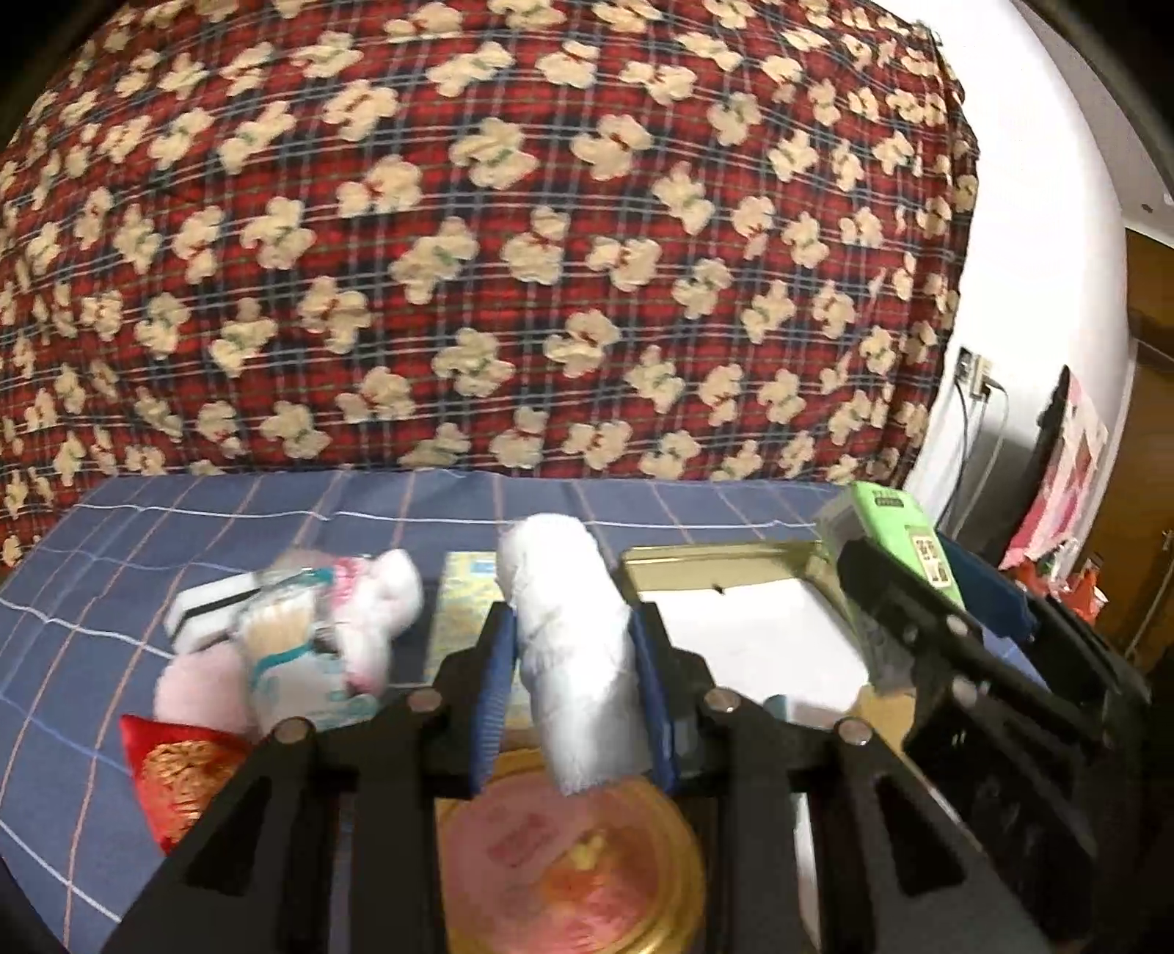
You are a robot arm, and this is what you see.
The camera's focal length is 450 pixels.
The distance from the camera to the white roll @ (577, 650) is 4.0 inches.
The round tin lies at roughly 4.4 inches from the camera.
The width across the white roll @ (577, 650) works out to 1.1 inches.
